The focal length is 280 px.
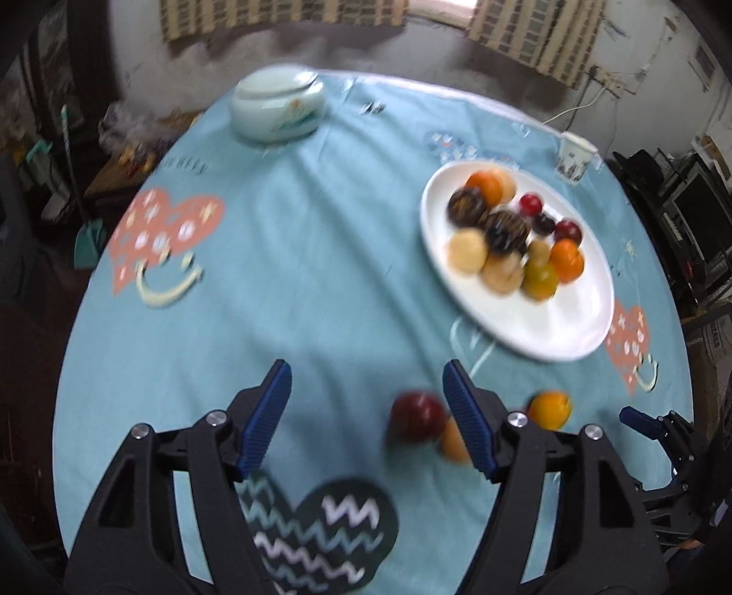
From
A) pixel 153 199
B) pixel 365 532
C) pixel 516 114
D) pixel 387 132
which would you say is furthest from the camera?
pixel 516 114

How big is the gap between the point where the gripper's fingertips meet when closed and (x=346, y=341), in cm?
8.3

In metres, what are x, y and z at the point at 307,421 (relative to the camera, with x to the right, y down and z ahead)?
(-0.041, 0.092, 0.179)

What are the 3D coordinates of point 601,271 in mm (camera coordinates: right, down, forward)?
(290, -23, 255)

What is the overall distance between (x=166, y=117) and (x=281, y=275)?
4.090 ft

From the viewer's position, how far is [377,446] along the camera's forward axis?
17.7 cm

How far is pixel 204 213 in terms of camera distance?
0.25 meters

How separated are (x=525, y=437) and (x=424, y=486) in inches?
5.59

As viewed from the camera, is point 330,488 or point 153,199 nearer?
point 330,488

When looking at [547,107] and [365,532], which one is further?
[547,107]

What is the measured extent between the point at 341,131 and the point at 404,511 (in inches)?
16.83

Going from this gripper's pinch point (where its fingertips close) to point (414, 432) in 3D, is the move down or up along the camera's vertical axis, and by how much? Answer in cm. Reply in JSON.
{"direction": "down", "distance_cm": 5.7}

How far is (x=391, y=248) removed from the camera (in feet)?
0.84

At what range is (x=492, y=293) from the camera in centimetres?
24.2

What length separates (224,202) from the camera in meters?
0.26

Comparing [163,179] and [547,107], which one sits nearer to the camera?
[163,179]

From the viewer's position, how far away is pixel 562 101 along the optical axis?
71.9 cm

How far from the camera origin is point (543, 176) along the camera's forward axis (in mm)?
370

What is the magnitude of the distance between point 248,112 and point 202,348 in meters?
0.27

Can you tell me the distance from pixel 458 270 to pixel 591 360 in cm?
18.7

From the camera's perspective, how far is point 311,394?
189mm

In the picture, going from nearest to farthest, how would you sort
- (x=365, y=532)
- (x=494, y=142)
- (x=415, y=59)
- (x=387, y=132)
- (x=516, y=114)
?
(x=365, y=532) → (x=387, y=132) → (x=494, y=142) → (x=516, y=114) → (x=415, y=59)

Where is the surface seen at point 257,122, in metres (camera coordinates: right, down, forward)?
(-0.133, -0.204, 0.282)

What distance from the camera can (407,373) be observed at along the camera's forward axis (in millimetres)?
206

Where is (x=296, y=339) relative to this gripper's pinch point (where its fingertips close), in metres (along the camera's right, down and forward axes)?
(-0.053, 0.003, 0.076)

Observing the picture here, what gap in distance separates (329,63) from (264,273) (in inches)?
37.97

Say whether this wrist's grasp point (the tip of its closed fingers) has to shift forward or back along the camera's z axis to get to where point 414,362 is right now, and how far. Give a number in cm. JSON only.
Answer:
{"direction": "forward", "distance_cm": 7.9}
